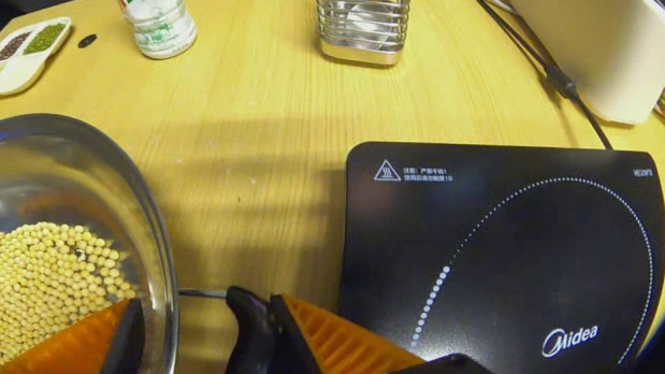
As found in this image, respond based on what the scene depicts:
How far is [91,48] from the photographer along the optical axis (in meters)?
0.32

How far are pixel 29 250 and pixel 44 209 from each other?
0.126 ft

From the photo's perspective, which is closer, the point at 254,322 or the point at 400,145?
the point at 254,322

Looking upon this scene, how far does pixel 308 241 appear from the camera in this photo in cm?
22.0

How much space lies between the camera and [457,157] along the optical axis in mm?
194

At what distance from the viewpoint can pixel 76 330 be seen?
89mm

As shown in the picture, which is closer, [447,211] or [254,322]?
[254,322]

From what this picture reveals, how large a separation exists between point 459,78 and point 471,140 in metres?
0.08

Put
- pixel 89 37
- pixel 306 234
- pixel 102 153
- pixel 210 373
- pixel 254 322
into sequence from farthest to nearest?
pixel 89 37 > pixel 306 234 > pixel 210 373 > pixel 102 153 > pixel 254 322

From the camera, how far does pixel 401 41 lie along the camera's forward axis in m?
0.28

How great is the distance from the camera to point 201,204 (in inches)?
8.98

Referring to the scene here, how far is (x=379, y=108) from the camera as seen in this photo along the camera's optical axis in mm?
277

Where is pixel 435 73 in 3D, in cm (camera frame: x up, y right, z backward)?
(11.1, 10.4, -30.0)

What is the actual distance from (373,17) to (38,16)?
1.947 ft

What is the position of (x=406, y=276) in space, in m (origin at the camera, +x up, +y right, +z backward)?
(-0.047, 0.038, -0.160)

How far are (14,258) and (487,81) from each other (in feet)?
1.41

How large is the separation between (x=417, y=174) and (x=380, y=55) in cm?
15.5

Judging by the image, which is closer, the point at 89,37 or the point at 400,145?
the point at 400,145

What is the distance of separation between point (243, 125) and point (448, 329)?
8.63 inches

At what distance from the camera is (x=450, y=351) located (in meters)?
0.14

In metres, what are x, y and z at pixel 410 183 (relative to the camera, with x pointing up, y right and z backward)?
(0.001, 0.043, -0.186)

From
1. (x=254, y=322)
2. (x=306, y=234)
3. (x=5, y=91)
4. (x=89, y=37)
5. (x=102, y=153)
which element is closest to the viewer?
(x=254, y=322)

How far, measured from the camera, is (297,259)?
21.4cm
